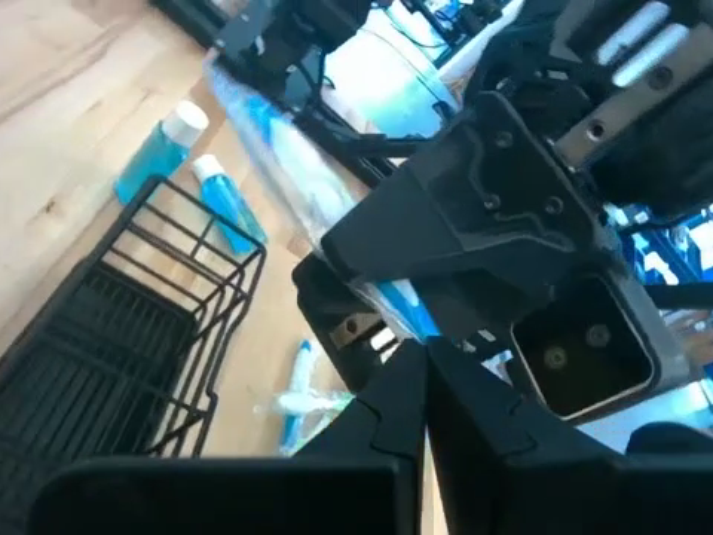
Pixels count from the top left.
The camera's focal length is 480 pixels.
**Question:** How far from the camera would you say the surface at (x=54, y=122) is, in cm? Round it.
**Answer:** Around 36 cm

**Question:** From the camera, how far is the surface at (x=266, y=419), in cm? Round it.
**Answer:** Around 34 cm

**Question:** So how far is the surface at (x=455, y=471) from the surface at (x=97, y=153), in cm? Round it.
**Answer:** Around 38 cm

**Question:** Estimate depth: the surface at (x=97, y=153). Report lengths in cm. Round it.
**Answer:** Around 37 cm

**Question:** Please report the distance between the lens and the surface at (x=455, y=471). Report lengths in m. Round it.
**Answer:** Around 0.08 m

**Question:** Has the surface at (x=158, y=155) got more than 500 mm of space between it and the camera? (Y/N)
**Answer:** N

